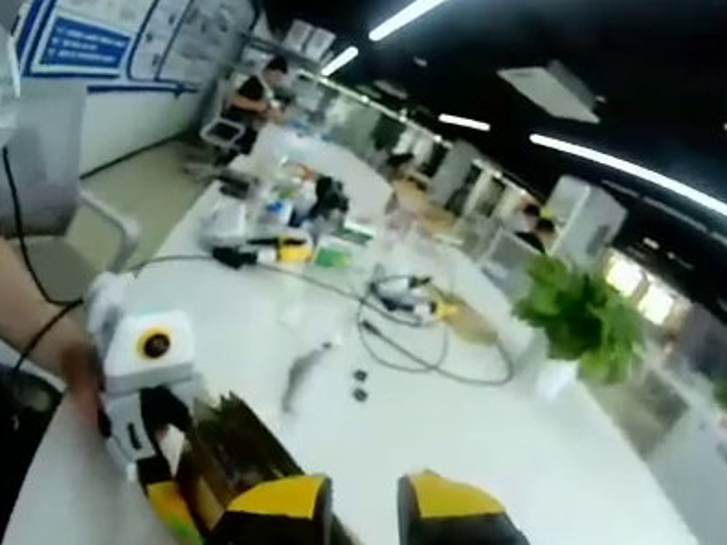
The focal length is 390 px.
Q1. From where the camera stands, is pixel (391, 342) or pixel (669, 160) closer?
A1. Pixel (391, 342).

Q2. From where the camera stands, is pixel (81, 413) or pixel (626, 478) closer?
A2. Pixel (81, 413).

Q3. From where the camera stands, is pixel (294, 259) or pixel (178, 391) closer?
A3. Pixel (178, 391).

Q4. If I drew a straight line from pixel (626, 478) to pixel (391, 342), how long would it be?
A4. 0.648 m.

Q5. Tell me if pixel (298, 501) is beyond 0.18 m from the camera.
A5. No.

